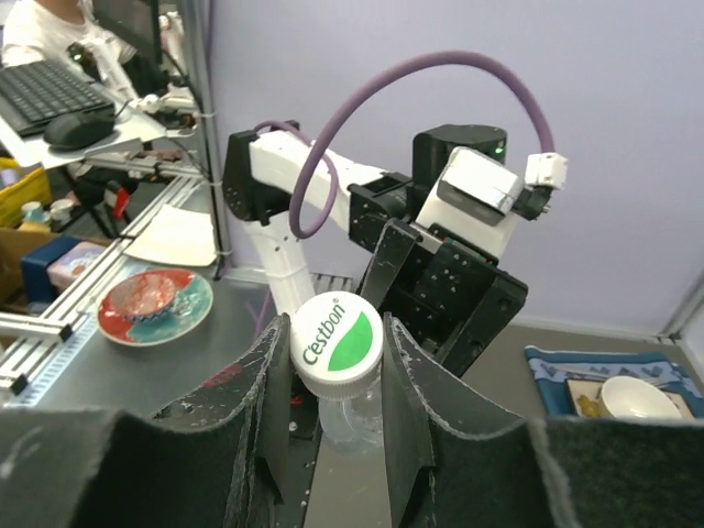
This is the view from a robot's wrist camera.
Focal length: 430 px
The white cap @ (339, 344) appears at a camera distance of 11.5 centimeters.
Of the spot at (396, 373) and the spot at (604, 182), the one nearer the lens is the spot at (396, 373).
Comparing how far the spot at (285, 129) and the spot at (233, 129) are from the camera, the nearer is the spot at (285, 129).
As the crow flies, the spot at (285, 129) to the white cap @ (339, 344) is 47.1 centimeters.
